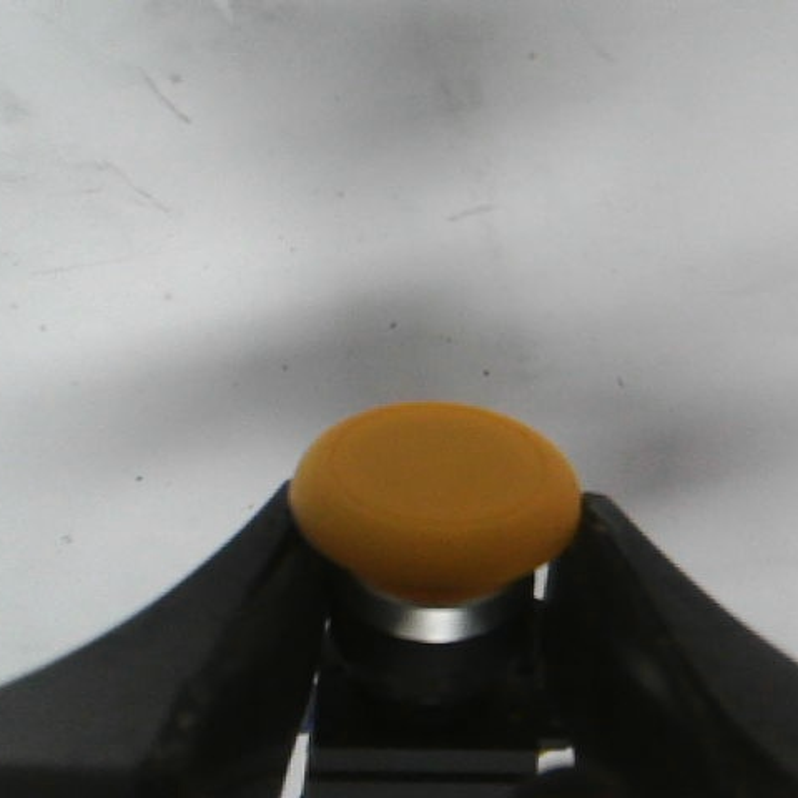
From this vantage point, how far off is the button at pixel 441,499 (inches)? 4.1in, roughly.
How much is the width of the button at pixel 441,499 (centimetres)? It measures about 3.8cm.
